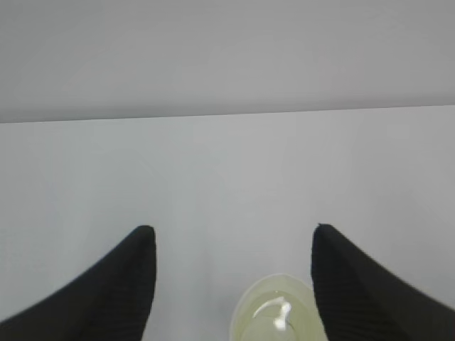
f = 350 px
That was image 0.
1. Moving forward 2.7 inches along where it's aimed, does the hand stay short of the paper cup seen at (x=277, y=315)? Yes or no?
Yes.
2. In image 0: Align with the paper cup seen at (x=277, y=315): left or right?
Right.
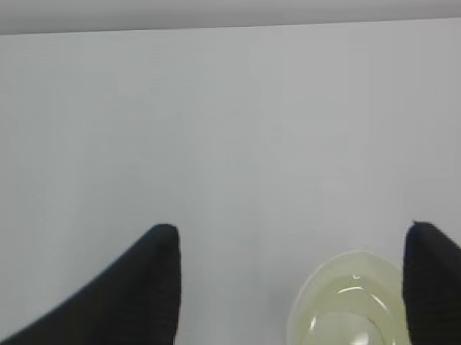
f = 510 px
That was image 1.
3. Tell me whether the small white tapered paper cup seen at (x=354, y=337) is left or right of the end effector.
Right.
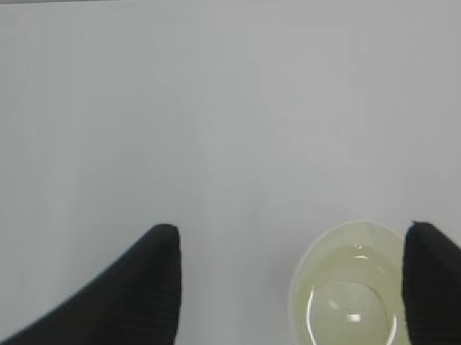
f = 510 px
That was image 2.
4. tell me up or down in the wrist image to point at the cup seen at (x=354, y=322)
Down.
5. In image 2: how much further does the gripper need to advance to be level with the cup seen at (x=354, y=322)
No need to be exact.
6 inches.
